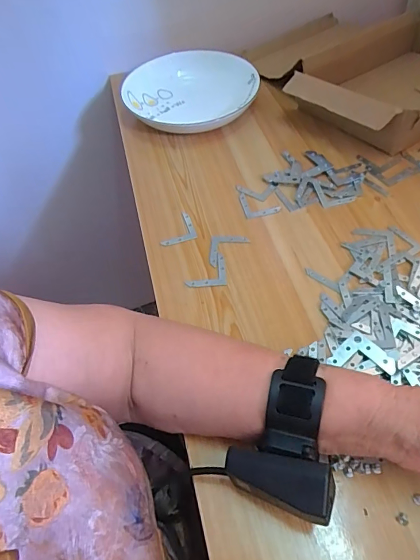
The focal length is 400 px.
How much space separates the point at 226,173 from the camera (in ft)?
1.689

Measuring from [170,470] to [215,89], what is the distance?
0.555 metres

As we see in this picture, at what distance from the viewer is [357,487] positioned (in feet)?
0.966

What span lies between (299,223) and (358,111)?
16.2 cm

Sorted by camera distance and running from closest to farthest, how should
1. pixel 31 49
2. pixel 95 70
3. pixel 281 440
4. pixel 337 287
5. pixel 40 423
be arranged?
1. pixel 40 423
2. pixel 281 440
3. pixel 337 287
4. pixel 31 49
5. pixel 95 70

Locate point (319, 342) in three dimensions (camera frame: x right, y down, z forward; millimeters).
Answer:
(99, 56, 362)

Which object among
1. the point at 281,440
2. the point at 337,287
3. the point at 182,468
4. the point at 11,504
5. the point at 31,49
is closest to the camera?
the point at 11,504

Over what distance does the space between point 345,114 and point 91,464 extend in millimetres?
476

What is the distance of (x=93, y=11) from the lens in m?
0.689

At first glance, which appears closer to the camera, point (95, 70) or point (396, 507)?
point (396, 507)

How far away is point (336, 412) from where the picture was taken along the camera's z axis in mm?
257

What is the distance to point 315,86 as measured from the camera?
1.737 ft

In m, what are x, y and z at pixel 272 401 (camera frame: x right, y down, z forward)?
(0.042, 0.081, 0.268)

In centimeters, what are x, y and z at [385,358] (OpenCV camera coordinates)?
(14.8, 6.6, 33.8)

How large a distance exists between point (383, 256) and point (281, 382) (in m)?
0.219

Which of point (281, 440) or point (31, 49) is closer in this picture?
point (281, 440)

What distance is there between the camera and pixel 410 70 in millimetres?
644

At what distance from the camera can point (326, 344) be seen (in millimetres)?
361

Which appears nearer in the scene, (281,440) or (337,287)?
(281,440)

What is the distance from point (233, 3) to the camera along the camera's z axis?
66.9 cm

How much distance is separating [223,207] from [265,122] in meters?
0.196

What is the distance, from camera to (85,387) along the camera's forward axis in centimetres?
26.1

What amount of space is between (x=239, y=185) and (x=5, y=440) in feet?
1.288
